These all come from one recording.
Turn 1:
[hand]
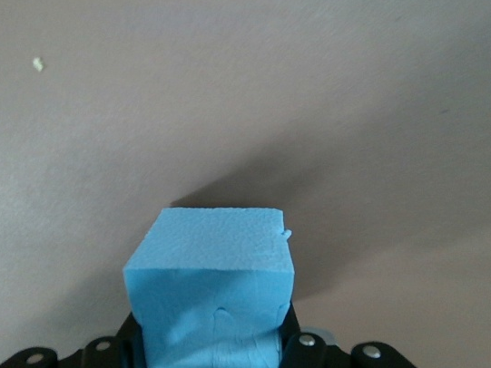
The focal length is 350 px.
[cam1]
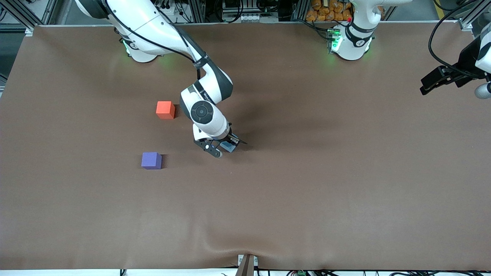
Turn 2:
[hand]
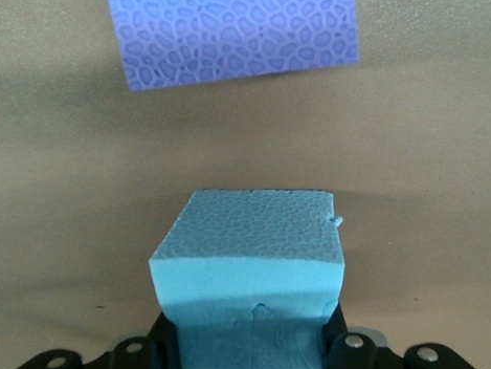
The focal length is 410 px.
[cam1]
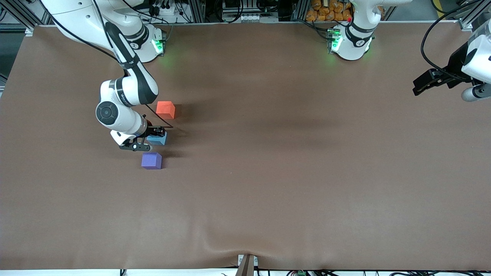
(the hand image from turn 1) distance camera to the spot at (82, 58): 16 cm
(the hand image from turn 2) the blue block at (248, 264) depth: 12 cm
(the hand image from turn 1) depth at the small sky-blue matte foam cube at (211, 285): 12 cm
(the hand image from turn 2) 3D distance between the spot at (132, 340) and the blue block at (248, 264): 4 cm
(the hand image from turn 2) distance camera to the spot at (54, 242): 20 cm
